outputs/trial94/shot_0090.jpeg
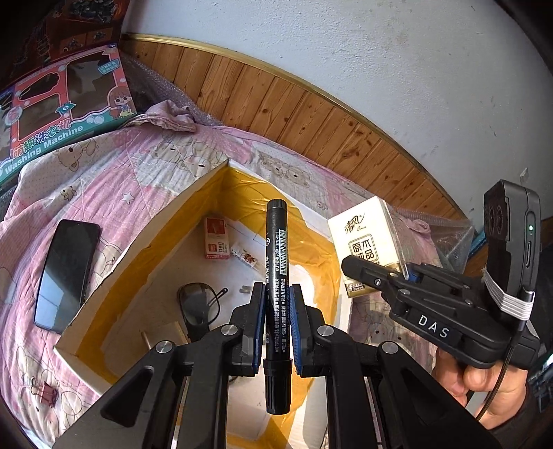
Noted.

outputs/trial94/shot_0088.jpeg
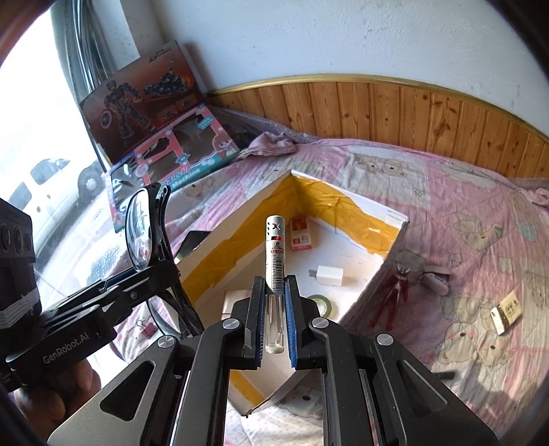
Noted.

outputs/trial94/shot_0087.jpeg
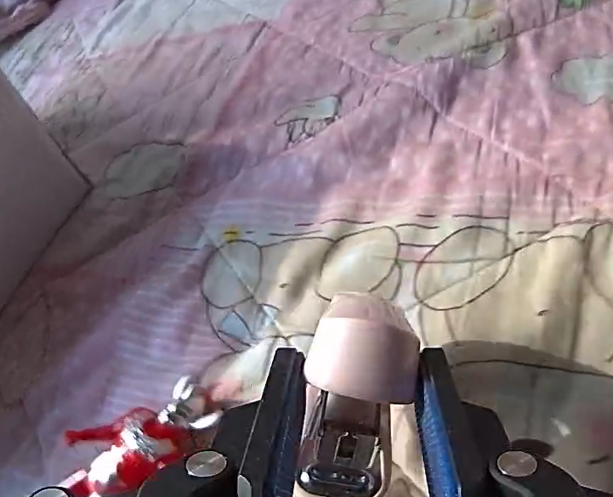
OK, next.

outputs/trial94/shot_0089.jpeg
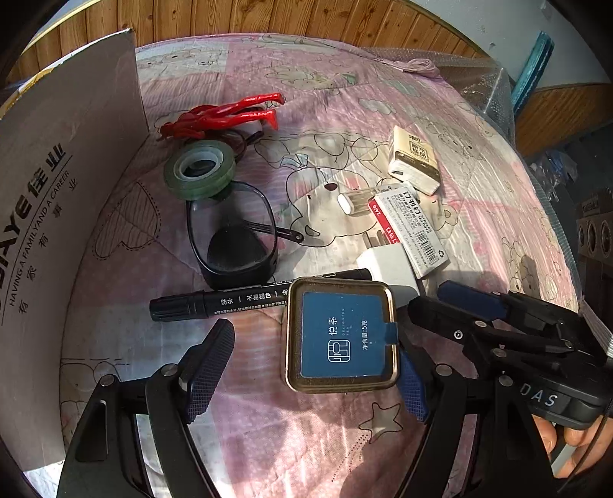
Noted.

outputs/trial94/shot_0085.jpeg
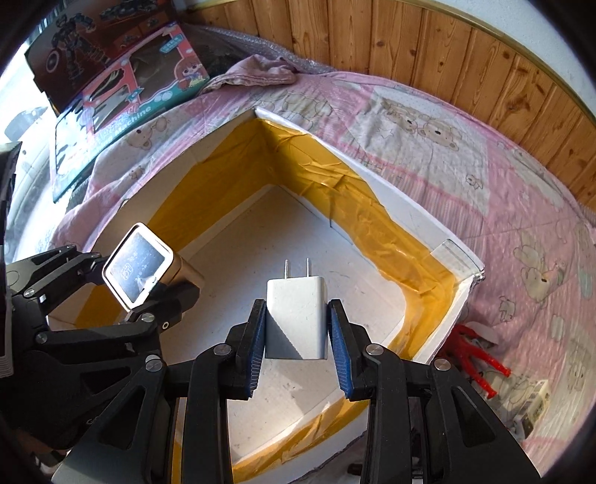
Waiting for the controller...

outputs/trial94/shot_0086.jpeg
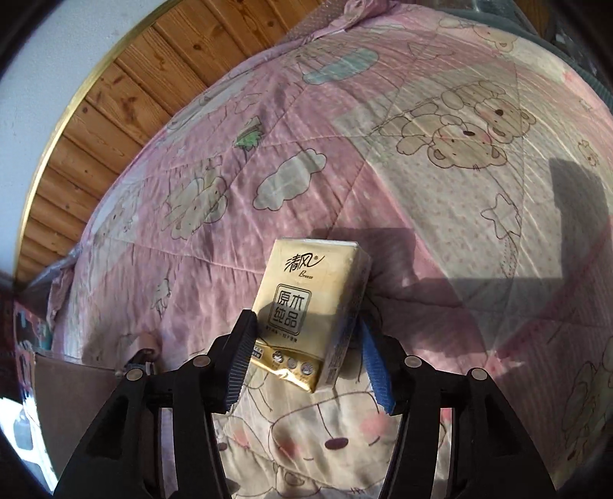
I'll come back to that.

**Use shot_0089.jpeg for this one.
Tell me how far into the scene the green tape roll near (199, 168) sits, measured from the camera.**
0.137m

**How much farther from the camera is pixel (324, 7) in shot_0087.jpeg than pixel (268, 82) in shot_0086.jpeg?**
0.063m

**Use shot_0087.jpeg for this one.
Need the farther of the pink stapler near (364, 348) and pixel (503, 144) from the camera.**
pixel (503, 144)

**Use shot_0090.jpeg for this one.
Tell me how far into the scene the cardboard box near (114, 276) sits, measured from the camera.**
0.146m

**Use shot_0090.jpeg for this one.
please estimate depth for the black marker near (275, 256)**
0.125m

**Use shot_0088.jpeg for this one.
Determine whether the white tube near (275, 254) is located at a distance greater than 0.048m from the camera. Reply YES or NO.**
YES

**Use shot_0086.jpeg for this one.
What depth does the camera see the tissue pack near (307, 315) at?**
0.104m

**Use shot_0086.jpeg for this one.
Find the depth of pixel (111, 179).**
0.382m

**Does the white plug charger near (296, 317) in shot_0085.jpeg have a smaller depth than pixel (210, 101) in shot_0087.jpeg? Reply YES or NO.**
YES

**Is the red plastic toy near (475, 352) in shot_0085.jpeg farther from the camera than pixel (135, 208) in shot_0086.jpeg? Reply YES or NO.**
NO

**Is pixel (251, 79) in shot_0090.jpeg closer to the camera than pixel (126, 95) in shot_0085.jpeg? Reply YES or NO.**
NO

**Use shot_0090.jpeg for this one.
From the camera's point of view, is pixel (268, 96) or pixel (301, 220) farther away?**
pixel (268, 96)

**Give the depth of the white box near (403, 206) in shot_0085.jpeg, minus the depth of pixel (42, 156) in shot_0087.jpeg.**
-0.132m

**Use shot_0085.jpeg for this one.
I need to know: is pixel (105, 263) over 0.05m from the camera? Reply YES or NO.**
YES

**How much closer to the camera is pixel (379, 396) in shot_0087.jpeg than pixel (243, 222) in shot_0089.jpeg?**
0.045m

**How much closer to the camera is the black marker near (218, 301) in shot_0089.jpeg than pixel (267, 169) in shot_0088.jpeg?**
0.497m

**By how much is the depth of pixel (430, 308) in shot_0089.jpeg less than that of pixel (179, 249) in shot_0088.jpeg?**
0.354m

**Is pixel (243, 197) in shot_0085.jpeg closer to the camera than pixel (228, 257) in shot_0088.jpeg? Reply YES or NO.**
YES

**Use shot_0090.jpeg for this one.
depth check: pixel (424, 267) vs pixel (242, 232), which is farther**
pixel (242, 232)

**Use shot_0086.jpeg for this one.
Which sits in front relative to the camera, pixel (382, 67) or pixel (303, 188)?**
pixel (303, 188)

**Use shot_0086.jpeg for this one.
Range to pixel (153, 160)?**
0.353m

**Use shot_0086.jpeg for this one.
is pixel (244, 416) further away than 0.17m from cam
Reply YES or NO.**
NO

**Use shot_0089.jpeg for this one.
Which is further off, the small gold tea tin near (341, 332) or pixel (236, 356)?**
pixel (236, 356)

